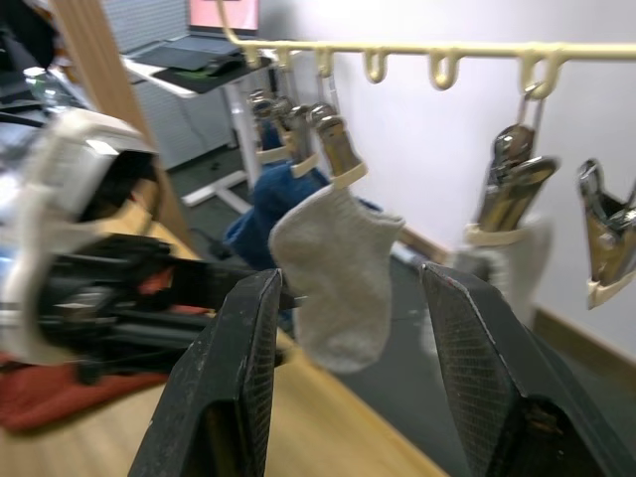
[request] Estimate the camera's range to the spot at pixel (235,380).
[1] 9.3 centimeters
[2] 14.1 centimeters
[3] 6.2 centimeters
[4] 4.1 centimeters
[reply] 3
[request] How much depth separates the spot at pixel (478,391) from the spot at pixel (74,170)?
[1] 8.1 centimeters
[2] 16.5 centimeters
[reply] 1
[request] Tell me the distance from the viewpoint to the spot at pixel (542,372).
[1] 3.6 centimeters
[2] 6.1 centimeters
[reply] 2
